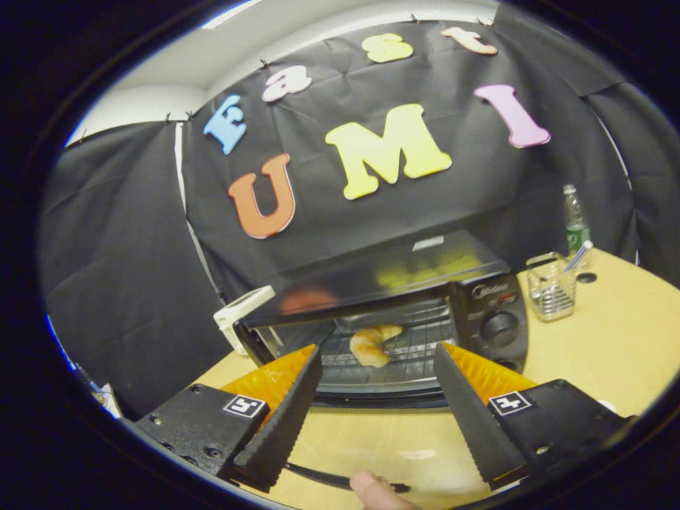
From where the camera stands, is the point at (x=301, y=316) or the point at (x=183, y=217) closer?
point at (x=301, y=316)
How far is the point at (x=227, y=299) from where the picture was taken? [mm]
1000
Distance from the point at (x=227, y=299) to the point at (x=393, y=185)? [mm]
930
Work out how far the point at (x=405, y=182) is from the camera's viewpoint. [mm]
633
